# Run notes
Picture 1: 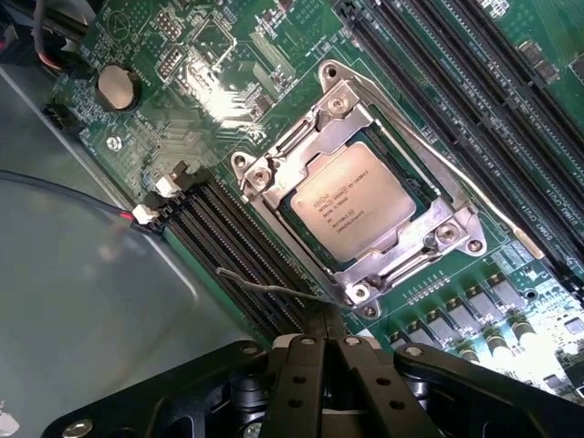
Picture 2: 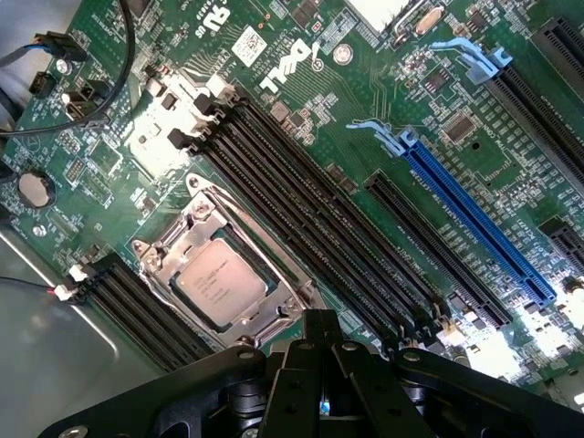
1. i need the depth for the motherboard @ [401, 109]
0.152 meters
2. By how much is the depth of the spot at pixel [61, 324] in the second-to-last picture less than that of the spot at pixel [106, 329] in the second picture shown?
0.101 meters
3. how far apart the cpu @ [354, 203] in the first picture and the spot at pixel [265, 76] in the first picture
0.067 meters
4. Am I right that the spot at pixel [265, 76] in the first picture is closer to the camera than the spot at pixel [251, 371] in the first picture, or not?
no
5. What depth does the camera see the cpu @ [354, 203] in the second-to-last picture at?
0.154 meters
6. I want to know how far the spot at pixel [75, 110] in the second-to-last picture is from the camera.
0.187 meters
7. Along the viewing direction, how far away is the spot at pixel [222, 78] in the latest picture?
0.166 meters
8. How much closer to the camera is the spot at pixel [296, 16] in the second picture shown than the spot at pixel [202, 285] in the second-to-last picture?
0.045 meters
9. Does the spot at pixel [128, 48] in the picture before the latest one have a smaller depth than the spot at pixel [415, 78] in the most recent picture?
no
